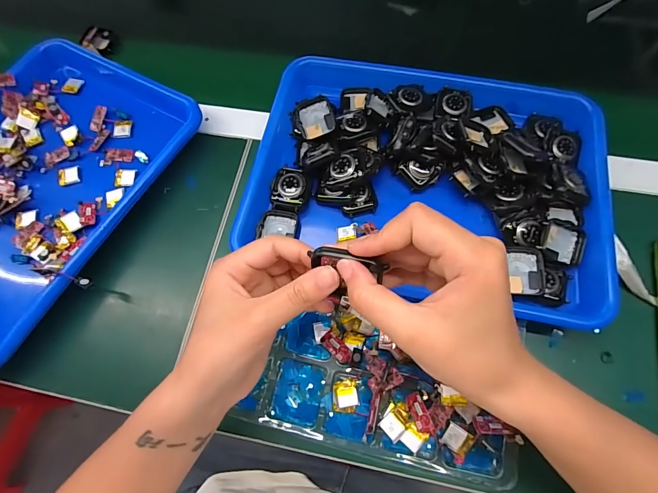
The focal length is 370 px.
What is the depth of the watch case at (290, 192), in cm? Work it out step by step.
Opposite edges: (290, 168), (290, 211)
Physical span ≈ 4.2 cm
Apparent span = 211 − 168 = 43 px
Distance from the camera = focal length × physical span ÷ apparent span = 370 × 4.2 ÷ 43 = 36.1 cm
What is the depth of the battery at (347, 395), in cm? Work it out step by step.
Opposite edges: (345, 379), (345, 412)
Physical span ≈ 2.8 cm
Apparent span = 412 − 379 = 33 px
Distance from the camera = focal length × physical span ÷ apparent span = 370 × 2.8 ÷ 33 = 31.4 cm
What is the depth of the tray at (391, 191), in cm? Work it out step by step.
Opposite edges: (239, 203), (620, 296)
Physical span ≈ 38.3 cm
Apparent span = √((620 − 239)² + (296 − 203)²) = 392 px
Distance from the camera = focal length × physical span ÷ apparent span = 370 × 38.3 ÷ 392 = 36.2 cm
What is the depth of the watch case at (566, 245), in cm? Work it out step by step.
Opposite edges: (568, 221), (558, 263)
Physical span ≈ 3.7 cm
Apparent span = √((568 − 558)² + (263 − 221)²) = 43 px
Distance from the camera = focal length × physical span ÷ apparent span = 370 × 3.7 ÷ 43 = 31.8 cm
